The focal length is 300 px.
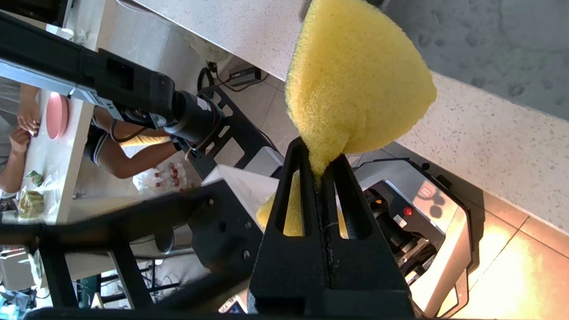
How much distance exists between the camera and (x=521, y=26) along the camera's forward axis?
0.500 metres

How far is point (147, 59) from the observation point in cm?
242.8

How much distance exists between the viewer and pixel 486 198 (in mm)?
1074

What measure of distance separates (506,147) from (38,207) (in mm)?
1666

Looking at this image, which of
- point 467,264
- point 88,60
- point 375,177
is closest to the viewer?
point 88,60

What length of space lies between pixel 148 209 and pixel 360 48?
0.206 metres

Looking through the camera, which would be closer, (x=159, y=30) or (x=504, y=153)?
(x=504, y=153)

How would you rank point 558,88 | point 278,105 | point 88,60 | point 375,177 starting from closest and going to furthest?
1. point 88,60
2. point 558,88
3. point 375,177
4. point 278,105

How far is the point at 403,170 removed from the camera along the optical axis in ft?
3.356

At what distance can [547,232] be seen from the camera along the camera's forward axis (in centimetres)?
97.0

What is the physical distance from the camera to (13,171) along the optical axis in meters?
1.535

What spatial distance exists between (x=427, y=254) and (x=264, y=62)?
88.8cm

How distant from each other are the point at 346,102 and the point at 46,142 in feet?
5.317

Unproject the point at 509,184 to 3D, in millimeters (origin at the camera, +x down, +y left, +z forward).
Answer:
(28, -252, 333)

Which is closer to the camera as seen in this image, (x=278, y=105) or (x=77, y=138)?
(x=77, y=138)

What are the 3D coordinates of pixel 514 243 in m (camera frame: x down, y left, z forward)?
(0.289, -0.792, 1.023)

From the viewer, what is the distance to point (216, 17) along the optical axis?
2.112 ft

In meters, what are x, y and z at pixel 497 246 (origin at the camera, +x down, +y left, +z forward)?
(0.306, -0.750, 1.050)

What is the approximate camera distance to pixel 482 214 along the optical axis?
1084mm

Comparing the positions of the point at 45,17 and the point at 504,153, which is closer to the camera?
the point at 504,153

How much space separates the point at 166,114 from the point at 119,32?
9.379 ft

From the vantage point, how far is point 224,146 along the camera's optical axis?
2.006 feet

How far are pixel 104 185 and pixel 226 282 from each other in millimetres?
2980
